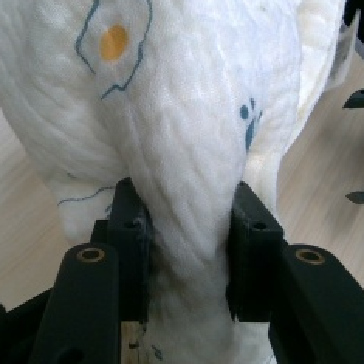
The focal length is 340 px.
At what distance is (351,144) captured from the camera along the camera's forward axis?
1.142 ft

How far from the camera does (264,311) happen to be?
0.272 feet

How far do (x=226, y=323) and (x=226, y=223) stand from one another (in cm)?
2.7

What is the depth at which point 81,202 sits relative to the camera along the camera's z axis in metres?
0.11

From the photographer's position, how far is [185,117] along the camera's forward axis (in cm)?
7.7

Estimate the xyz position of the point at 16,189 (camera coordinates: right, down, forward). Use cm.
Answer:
(-10.2, 0.5, 19.7)

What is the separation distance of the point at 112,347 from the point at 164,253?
4.0cm

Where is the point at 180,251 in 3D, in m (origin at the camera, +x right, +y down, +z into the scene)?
(-0.001, 0.018, 0.085)

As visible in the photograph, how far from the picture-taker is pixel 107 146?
93 millimetres

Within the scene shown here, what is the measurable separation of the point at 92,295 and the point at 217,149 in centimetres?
4.3

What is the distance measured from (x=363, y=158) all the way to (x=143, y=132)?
0.33 m

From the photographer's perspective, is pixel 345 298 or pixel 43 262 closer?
pixel 345 298

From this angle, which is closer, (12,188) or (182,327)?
(182,327)

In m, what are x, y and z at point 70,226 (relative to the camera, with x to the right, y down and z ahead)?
(-0.039, 0.016, 0.116)

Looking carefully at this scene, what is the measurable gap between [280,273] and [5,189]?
0.18 m

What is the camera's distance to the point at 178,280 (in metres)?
0.09

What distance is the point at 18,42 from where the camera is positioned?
84 mm

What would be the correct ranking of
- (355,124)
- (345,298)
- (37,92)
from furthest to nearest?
(355,124) → (37,92) → (345,298)

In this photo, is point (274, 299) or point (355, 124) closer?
point (274, 299)

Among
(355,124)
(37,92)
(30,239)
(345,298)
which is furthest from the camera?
(355,124)

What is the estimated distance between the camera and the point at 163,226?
85 millimetres

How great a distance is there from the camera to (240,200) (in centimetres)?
8.9

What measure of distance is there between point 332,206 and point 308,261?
0.882ft
